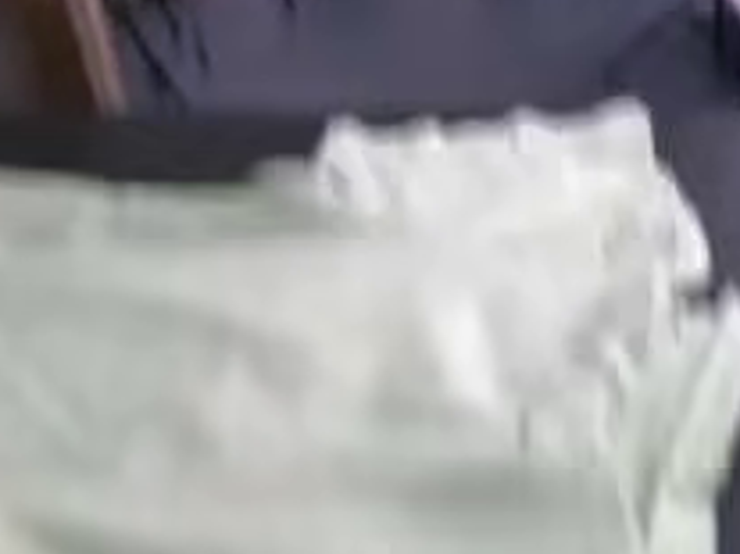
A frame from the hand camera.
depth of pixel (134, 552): 316 millimeters
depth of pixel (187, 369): 422 millimeters
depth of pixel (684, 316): 406 millimeters
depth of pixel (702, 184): 533 millimeters
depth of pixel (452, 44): 3941 millimeters
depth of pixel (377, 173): 574 millimeters
